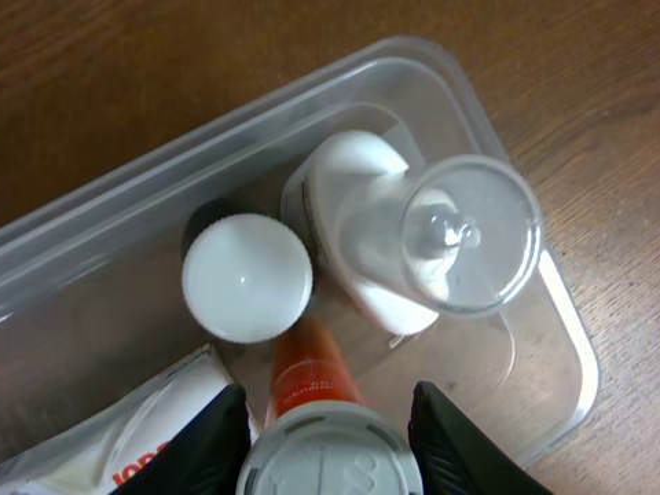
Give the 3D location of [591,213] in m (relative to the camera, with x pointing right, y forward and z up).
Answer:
(0.149, 0.251, 0.019)

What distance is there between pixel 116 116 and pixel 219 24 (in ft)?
0.21

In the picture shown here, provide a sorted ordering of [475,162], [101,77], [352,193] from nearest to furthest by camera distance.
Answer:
[475,162] → [352,193] → [101,77]

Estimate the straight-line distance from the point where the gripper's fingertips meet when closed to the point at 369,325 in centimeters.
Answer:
13.6

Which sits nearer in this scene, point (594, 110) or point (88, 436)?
point (88, 436)

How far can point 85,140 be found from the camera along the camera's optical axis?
0.660ft

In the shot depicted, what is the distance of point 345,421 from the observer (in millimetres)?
76

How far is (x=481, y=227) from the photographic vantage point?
83 mm

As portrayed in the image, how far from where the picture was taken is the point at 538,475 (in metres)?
0.25

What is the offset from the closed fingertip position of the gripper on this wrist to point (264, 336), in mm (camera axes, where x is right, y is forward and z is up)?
(-15, 8, 13)

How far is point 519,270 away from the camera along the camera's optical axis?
8.2cm

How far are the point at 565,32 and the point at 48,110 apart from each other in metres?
0.27

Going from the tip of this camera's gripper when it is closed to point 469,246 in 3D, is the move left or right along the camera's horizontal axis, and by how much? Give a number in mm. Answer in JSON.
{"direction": "right", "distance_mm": 26}

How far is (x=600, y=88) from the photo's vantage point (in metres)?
0.25

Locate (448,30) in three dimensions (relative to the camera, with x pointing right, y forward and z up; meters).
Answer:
(0.062, 0.231, 0.113)

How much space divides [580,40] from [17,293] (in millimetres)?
314

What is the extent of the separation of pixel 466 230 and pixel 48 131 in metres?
0.20

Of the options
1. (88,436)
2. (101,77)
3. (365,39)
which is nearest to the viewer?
(88,436)

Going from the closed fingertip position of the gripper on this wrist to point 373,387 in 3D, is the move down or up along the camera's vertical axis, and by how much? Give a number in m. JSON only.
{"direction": "down", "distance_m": 0.038}

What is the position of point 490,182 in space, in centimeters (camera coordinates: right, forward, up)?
(3.0, 8.2, 1.2)

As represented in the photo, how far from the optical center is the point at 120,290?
8.11 inches

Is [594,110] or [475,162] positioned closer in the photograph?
[475,162]

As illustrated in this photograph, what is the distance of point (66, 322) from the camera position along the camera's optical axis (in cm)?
20.2

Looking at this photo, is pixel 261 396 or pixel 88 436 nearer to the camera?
pixel 88 436

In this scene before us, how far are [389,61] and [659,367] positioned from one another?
0.857ft

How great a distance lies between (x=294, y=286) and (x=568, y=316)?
8.15 inches

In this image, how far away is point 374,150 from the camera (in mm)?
123
